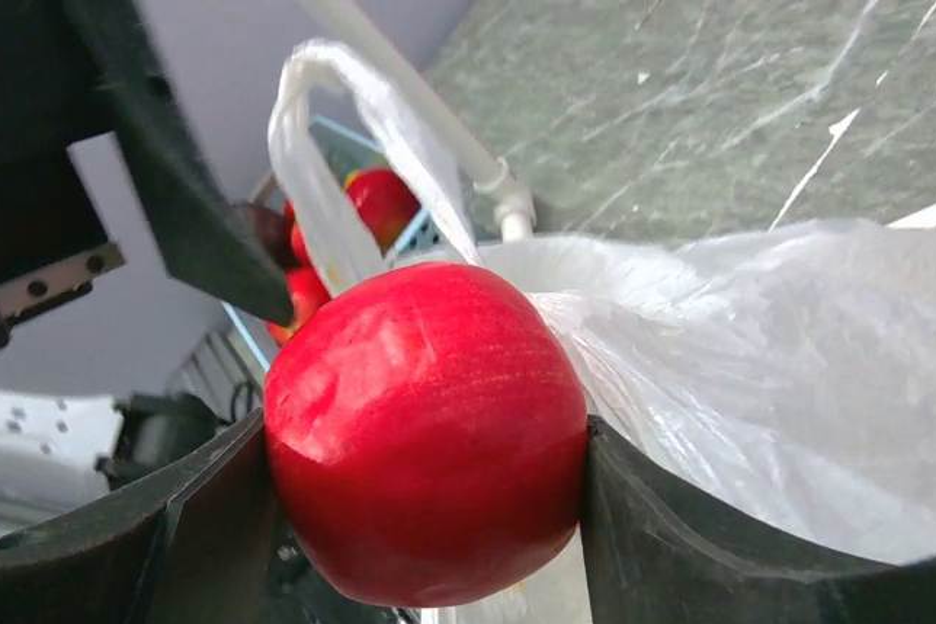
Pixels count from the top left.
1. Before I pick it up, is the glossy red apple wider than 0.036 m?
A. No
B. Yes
B
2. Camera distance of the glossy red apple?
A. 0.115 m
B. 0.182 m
A
